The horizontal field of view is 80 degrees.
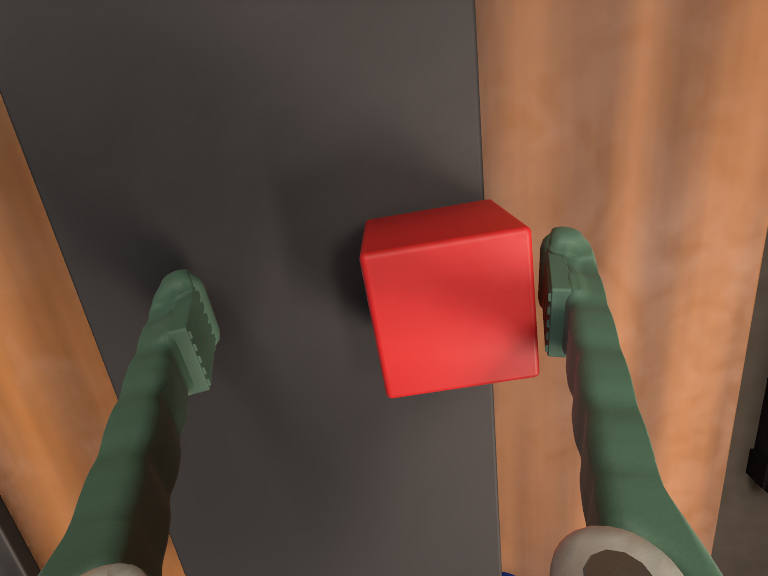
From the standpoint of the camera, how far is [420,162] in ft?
0.558

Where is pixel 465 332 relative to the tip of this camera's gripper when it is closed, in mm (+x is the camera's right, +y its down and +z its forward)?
(29, 15, -38)

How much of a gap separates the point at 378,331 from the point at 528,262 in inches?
1.92

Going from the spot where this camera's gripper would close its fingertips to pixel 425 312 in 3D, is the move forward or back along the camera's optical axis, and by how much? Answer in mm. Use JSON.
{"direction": "back", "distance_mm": 40}

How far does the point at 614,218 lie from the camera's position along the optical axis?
0.659 ft

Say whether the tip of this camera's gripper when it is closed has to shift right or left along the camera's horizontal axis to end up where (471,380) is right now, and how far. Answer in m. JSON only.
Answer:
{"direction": "right", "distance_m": 0.032}

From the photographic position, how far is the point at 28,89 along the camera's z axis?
161 mm

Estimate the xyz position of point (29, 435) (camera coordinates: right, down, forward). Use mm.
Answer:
(-187, 78, 240)

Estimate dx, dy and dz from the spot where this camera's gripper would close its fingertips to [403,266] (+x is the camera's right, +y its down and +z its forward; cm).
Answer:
(1.0, -0.5, -4.5)

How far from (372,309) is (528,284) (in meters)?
0.047

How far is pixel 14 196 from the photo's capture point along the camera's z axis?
197 mm

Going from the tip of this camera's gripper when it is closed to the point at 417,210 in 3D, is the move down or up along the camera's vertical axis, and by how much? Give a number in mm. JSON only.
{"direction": "up", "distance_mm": 29}

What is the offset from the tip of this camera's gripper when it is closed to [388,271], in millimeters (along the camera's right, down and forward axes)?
(6, -4, -44)

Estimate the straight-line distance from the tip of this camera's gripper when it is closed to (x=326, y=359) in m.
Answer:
0.044

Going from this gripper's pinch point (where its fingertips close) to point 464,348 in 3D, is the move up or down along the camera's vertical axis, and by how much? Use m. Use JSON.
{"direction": "down", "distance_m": 0.020}

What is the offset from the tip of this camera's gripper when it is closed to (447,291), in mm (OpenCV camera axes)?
(23, 2, -42)

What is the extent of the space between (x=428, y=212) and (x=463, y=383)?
0.209 feet

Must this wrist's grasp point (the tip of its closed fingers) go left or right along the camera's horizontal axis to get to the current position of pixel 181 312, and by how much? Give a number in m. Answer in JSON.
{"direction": "left", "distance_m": 0.062}

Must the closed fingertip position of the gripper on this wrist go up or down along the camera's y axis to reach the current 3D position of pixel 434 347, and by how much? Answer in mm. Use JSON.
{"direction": "down", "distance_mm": 20}

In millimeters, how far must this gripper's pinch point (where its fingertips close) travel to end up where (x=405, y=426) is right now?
75
